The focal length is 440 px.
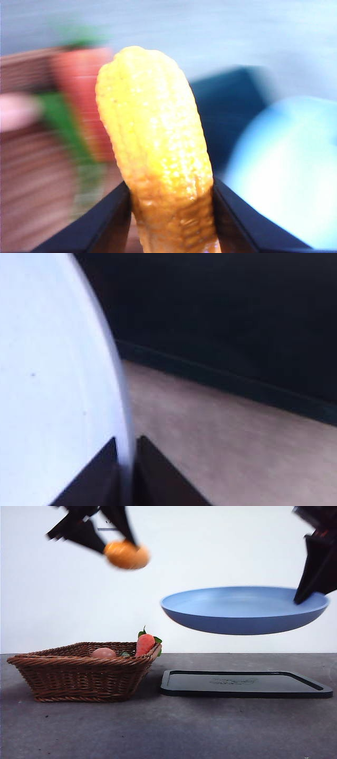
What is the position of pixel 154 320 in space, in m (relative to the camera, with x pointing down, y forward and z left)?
(-0.036, 0.272, 0.008)

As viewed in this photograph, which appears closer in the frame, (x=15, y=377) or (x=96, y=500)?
(x=96, y=500)

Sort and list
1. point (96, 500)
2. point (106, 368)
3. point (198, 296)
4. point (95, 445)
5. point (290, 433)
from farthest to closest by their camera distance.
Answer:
point (198, 296)
point (290, 433)
point (95, 445)
point (106, 368)
point (96, 500)

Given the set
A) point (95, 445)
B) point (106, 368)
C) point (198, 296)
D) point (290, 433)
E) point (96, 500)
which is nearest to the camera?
point (96, 500)

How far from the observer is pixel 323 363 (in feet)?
0.78

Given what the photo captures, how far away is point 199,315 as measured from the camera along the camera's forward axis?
26.4cm

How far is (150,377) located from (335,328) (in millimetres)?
106

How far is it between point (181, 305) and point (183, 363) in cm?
3.5

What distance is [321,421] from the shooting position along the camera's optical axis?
9.28 inches

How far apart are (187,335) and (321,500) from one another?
4.39 inches

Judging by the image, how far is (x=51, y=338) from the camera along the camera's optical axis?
14.3cm

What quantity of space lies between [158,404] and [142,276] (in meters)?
0.08

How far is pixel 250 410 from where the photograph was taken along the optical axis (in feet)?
0.83

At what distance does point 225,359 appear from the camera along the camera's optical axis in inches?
10.08

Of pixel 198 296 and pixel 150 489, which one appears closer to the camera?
pixel 150 489

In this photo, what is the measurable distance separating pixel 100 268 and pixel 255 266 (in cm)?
10.0

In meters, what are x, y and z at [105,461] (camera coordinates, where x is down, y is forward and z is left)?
(0.019, 0.104, 0.015)

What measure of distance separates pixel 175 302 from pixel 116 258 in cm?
5.3

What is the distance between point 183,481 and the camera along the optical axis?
0.10 m

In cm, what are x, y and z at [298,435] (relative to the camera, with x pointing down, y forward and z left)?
(2.9, 24.3, -6.8)

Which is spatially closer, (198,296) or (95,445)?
(95,445)

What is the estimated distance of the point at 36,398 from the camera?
0.15 metres

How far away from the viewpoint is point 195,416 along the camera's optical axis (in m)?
0.26
